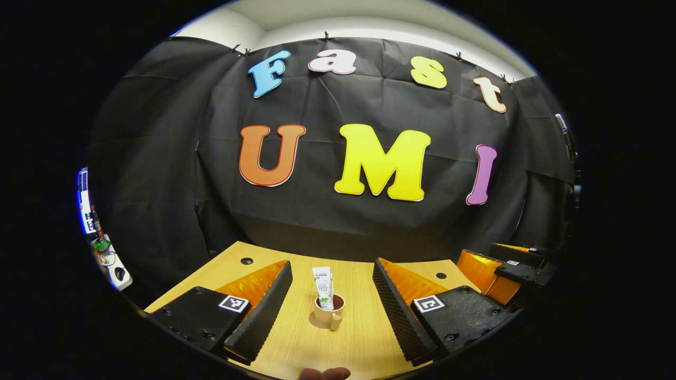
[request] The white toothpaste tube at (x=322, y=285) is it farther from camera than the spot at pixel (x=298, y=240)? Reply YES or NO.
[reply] NO
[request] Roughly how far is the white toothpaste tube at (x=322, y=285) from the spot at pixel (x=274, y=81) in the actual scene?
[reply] 915 millimetres
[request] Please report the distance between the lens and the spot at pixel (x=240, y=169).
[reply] 644 millimetres
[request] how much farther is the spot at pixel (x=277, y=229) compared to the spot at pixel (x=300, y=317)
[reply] 334 millimetres
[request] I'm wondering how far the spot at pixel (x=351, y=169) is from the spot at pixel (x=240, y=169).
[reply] 478 millimetres
